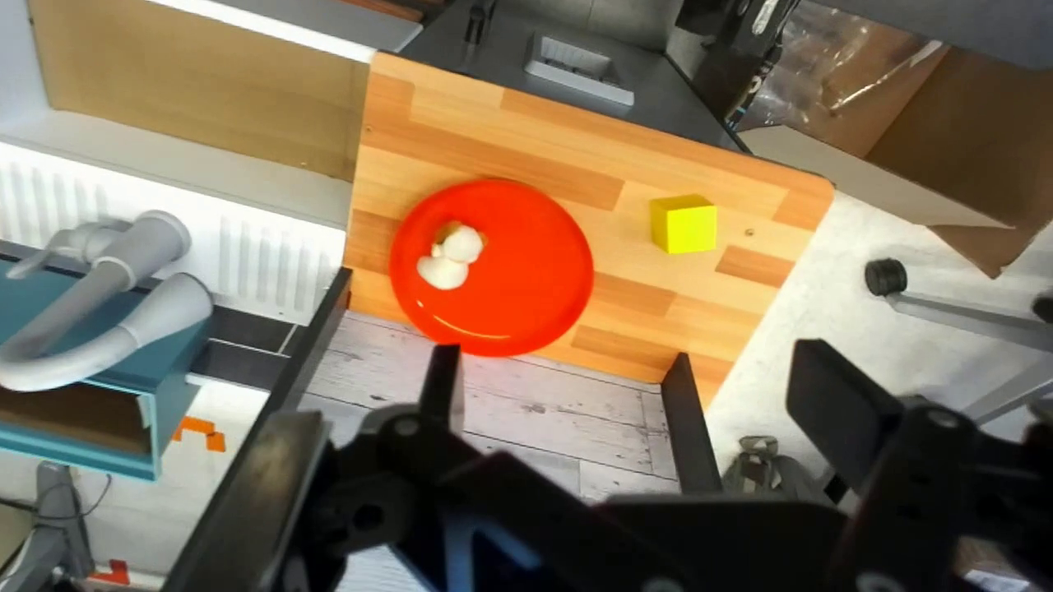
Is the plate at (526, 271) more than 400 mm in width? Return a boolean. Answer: false
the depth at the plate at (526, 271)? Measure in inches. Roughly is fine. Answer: 22 in
